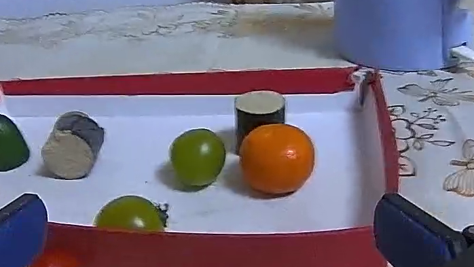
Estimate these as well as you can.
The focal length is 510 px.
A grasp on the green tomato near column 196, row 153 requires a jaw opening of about 3.3 cm.
